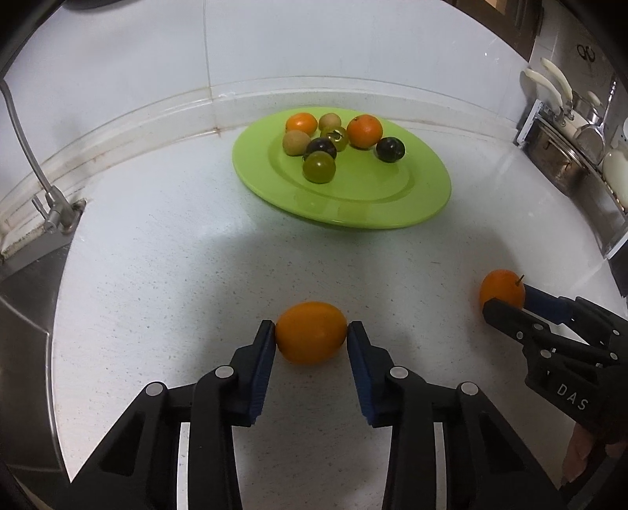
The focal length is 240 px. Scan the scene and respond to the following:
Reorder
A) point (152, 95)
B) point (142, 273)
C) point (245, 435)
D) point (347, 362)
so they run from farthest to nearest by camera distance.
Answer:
point (152, 95), point (142, 273), point (347, 362), point (245, 435)

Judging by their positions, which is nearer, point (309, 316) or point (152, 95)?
point (309, 316)

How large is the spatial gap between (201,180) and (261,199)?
0.231ft

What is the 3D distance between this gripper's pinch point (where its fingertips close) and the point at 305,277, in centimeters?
3.8

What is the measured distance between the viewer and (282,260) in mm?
162

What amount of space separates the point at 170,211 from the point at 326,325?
16.7cm

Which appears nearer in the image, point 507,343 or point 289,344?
point 289,344

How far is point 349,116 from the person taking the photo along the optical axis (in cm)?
26.7

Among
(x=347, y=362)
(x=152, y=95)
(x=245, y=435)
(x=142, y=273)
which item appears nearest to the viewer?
(x=245, y=435)

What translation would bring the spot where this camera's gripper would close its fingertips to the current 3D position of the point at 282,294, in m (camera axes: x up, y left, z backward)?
(0.017, 0.018, -0.018)

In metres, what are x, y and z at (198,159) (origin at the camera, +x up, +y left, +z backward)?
(0.117, 0.124, -0.226)

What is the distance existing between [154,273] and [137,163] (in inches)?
7.48

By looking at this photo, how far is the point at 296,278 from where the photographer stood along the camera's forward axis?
0.15 metres

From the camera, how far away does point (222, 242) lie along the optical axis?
16.7 centimetres

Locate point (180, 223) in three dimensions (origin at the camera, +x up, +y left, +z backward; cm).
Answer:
(3.5, 10.7, -17.4)

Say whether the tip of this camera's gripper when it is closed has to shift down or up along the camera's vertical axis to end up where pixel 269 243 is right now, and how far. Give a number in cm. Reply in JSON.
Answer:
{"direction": "up", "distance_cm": 5.1}

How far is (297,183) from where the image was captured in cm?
19.7

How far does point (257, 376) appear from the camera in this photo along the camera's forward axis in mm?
79

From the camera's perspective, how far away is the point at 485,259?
0.583ft

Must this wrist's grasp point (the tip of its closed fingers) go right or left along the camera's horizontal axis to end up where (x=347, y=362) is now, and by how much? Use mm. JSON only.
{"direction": "right", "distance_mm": 21}

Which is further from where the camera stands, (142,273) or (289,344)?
(142,273)

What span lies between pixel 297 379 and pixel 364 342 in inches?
1.84

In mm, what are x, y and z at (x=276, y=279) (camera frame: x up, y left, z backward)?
(-9, 22, -153)

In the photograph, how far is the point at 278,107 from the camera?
263 mm

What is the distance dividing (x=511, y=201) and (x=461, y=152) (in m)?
0.11

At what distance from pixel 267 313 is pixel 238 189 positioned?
0.387ft

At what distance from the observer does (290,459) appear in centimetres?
9.5
